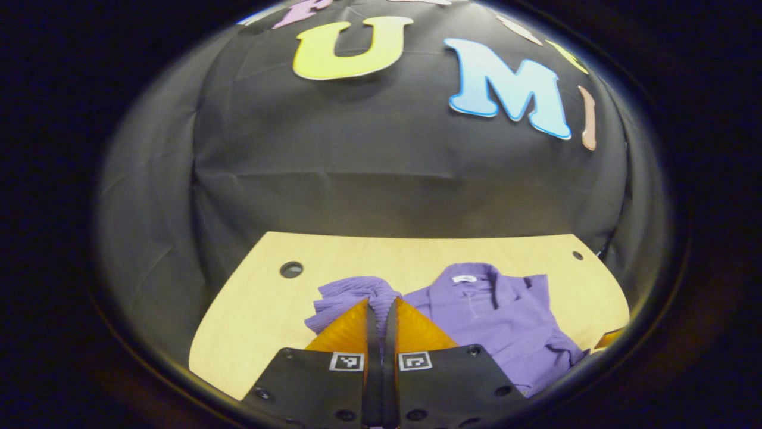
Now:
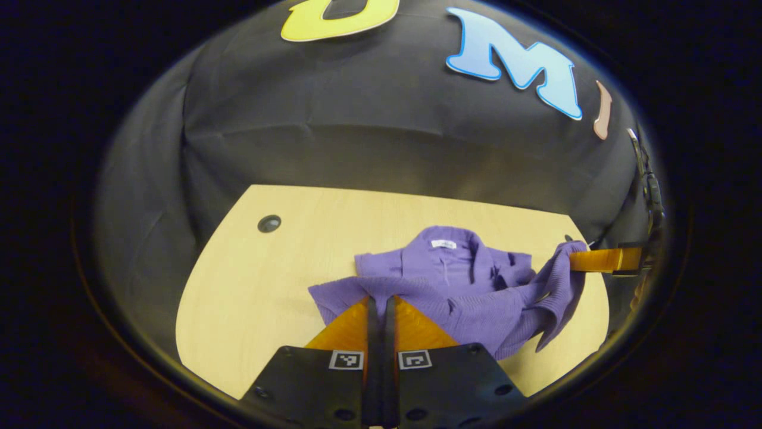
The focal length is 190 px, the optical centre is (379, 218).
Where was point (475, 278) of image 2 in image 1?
[498, 304]
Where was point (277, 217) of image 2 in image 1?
[299, 263]
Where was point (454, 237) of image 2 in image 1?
[473, 271]
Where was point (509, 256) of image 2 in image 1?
[525, 280]
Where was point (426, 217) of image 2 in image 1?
[445, 258]
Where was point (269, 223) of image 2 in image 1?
[290, 270]
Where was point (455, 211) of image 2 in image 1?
[470, 249]
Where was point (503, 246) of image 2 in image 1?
[518, 273]
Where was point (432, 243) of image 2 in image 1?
[454, 279]
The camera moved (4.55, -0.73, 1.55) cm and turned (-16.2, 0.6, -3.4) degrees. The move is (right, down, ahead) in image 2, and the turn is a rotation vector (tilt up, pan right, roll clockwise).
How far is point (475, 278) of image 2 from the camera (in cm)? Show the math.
Match in image 1: (498, 304)
Lens distortion: too large to triangulate
Depth by eye ≈ 31.3 cm
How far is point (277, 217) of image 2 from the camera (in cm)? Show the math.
Match in image 1: (299, 263)
Lens distortion: too large to triangulate
Depth by eye ≈ 40.7 cm
